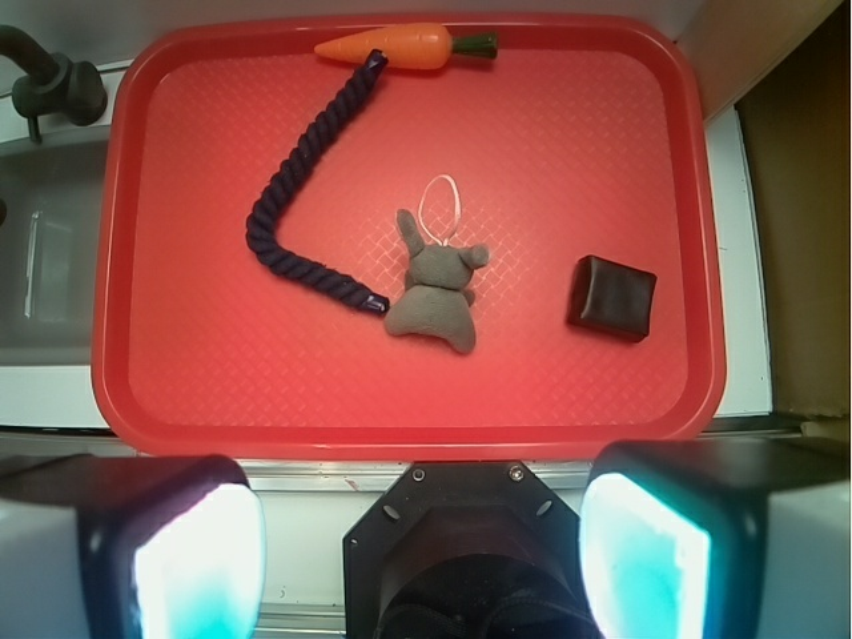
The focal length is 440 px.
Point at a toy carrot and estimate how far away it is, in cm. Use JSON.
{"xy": [388, 45], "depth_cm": 29.8}
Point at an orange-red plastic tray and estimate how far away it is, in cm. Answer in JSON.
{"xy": [692, 200], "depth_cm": 29.3}
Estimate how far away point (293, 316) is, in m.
0.298
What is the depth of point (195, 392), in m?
0.294
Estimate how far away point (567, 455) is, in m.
0.273
